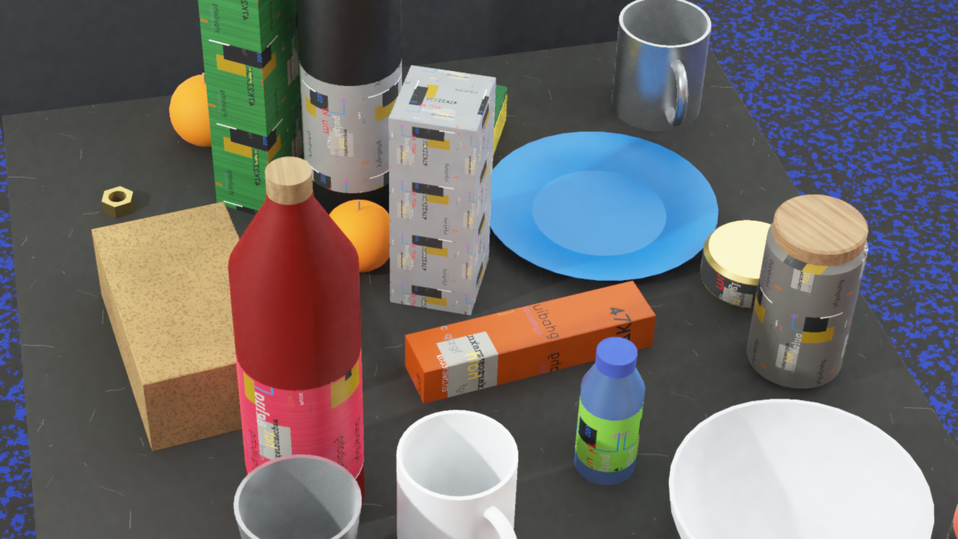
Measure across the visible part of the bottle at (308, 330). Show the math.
Actual span ≈ 8.6 cm
Edge pixels: (233, 333), (360, 329)
Span in pixels = √((360 − 233)² + (333 − 329)²) = 127 px
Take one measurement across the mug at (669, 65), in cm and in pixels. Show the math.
Actual span ≈ 8.5 cm
Edge pixels: (615, 60), (704, 69)
Span in pixels = √((704 − 615)² + (69 − 60)²) = 89 px
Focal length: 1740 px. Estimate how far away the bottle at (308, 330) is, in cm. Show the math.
Depth = focal length × actual span ÷ span in pixels = 1740 × 8.6 ÷ 127 = 117.8 cm
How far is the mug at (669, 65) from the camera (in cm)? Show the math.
Depth = focal length × actual span ÷ span in pixels = 1740 × 8.5 ÷ 89 = 166.2 cm
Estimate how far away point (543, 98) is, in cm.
171.8
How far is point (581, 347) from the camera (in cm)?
142.3
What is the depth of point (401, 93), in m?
1.38
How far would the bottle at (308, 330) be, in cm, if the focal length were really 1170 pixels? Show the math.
Depth = focal length × actual span ÷ span in pixels = 1170 × 8.6 ÷ 127 = 79.2 cm
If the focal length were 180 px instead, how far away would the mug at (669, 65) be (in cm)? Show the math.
Depth = focal length × actual span ÷ span in pixels = 180 × 8.5 ÷ 89 = 17.2 cm
